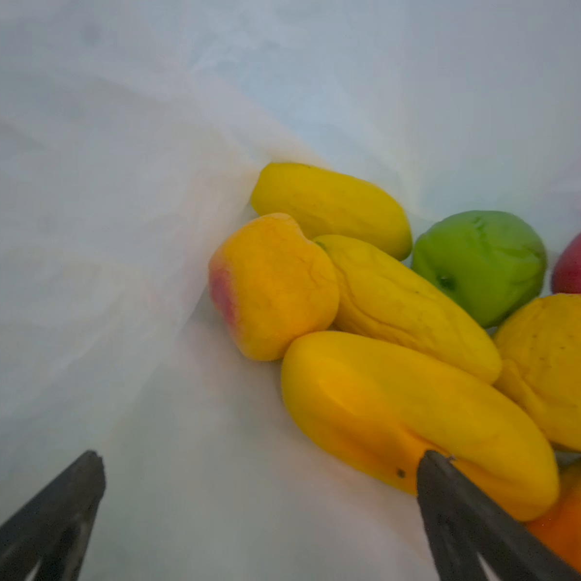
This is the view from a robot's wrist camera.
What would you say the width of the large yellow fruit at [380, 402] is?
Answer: 5.5 cm
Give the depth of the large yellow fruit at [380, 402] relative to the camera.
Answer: 13.3 cm
